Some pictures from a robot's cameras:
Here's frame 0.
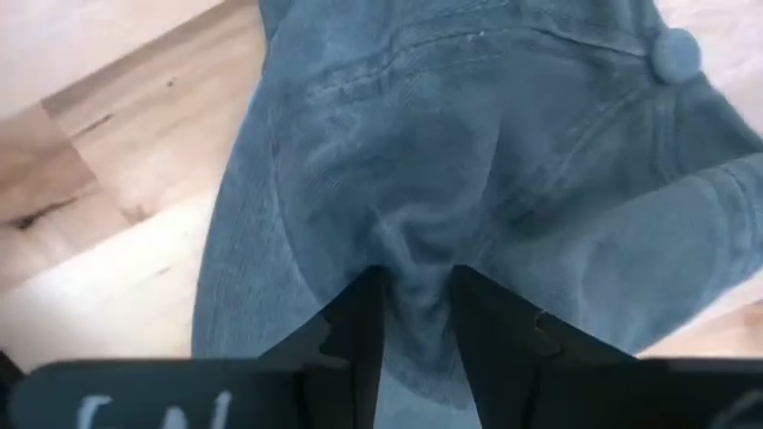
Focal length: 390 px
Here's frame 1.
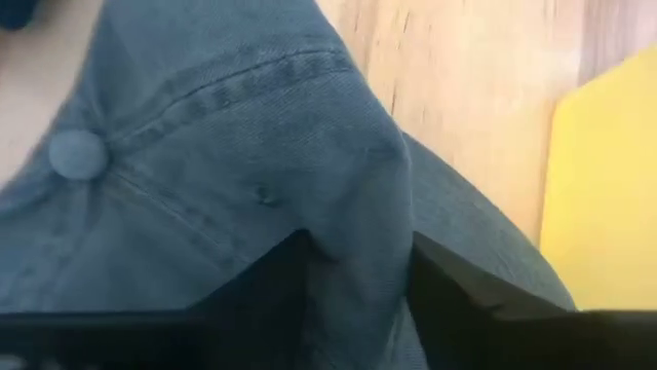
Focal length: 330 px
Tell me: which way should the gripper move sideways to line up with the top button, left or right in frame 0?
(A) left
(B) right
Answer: B
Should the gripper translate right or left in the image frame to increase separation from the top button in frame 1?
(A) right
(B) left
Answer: A
